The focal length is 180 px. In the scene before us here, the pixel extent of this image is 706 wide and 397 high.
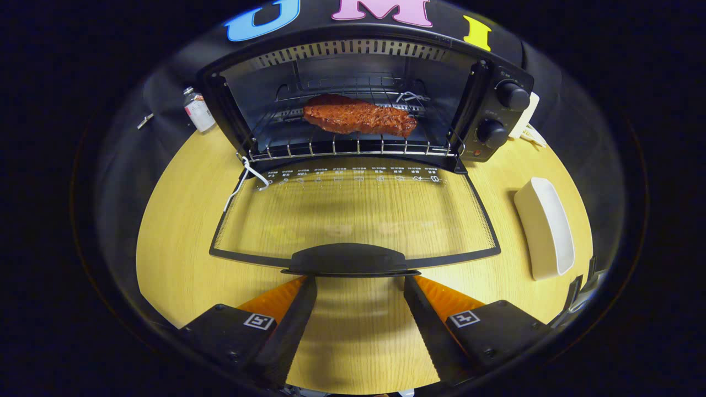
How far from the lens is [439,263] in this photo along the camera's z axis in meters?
0.15

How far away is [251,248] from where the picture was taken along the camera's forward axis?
0.567ft

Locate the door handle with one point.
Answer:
[349, 259]

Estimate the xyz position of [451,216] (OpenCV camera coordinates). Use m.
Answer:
(0.102, 0.014, 0.179)

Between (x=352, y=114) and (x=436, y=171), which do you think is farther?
(x=436, y=171)

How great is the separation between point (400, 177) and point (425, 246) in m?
0.10

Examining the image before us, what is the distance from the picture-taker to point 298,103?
0.24m

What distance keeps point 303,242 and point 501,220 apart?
23.6 centimetres

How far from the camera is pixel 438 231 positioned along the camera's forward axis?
0.17 m

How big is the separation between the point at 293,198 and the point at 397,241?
0.13m

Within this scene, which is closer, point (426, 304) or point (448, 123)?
point (426, 304)

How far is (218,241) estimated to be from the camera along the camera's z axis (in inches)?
6.98

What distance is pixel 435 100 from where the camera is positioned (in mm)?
191

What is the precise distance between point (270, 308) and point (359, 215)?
131 mm

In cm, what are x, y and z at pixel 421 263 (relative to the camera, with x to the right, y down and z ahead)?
(5.9, 6.3, 15.4)

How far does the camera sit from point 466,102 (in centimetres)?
12.7

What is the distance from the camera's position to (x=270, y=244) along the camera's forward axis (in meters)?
0.17

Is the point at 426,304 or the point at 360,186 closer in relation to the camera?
the point at 426,304
